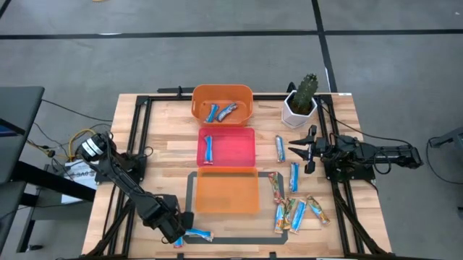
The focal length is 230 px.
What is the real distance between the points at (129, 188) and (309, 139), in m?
0.647
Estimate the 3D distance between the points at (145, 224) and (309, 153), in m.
0.672
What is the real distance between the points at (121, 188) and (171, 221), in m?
0.194
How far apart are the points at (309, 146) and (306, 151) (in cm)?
4.1
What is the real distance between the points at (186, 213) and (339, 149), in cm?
59.8
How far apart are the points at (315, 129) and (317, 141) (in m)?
0.079
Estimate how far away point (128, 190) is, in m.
0.667
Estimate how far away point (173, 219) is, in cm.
75.7
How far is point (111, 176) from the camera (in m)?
0.641
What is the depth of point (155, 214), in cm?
70.7
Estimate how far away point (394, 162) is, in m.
0.913
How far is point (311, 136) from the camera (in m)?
0.884
